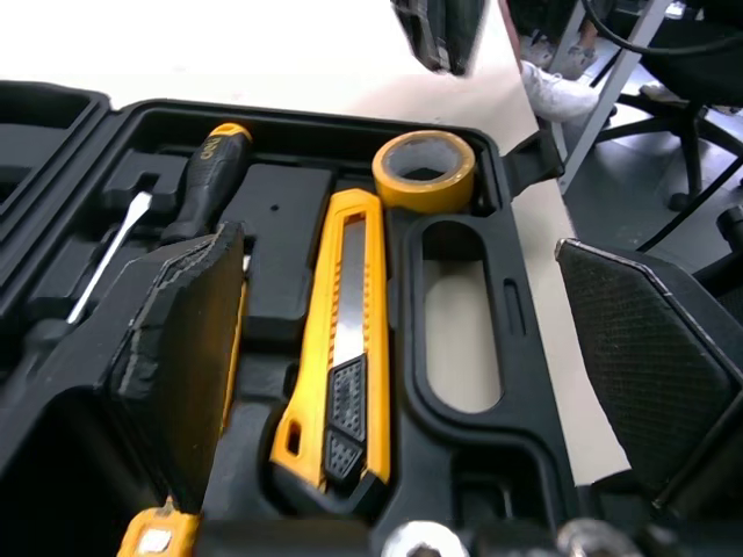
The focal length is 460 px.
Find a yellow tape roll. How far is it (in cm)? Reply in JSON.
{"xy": [424, 168], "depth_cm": 20.8}
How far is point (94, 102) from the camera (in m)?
0.22
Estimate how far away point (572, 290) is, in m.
0.09
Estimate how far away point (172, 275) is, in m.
0.07
